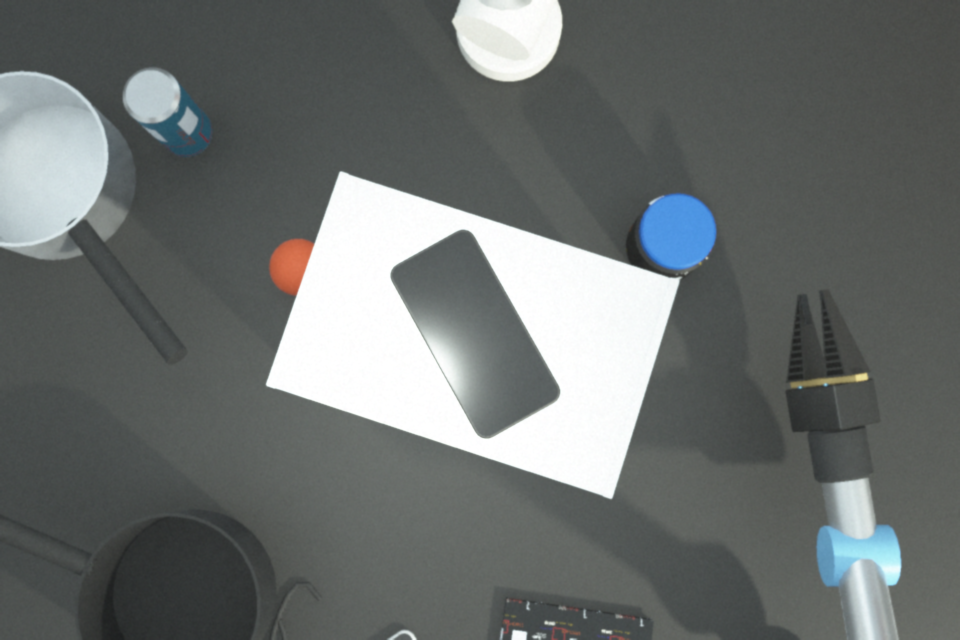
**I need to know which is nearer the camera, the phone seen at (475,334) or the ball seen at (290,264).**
phone

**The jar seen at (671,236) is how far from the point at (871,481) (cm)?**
32.9

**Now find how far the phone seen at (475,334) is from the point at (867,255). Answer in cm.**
51.9

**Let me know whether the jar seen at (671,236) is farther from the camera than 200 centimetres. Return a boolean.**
false

